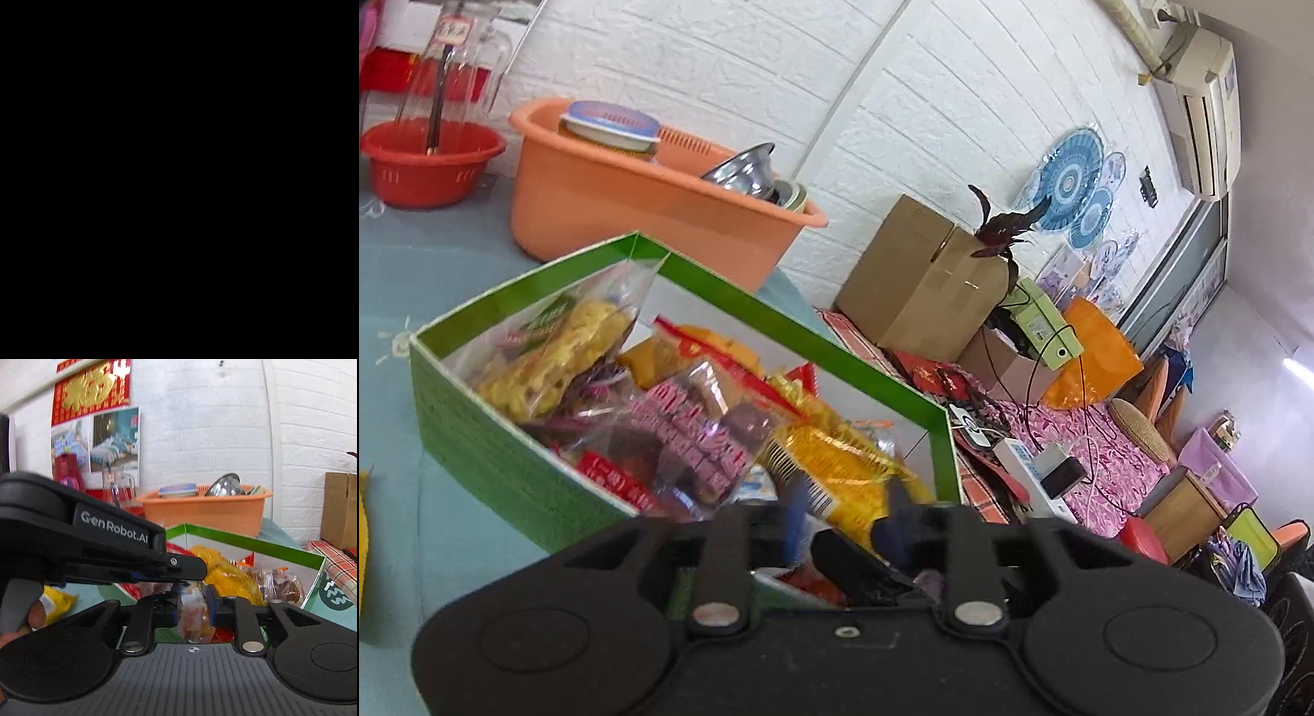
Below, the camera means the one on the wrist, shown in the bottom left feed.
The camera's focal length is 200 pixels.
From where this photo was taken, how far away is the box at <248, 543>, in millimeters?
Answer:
310 millimeters
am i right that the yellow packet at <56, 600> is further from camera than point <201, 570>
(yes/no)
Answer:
yes
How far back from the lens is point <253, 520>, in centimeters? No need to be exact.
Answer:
43 centimeters
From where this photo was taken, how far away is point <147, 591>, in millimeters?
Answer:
201 millimeters
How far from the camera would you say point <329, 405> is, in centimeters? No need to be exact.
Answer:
48 centimeters
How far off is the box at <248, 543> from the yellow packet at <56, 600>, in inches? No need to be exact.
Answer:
12 inches
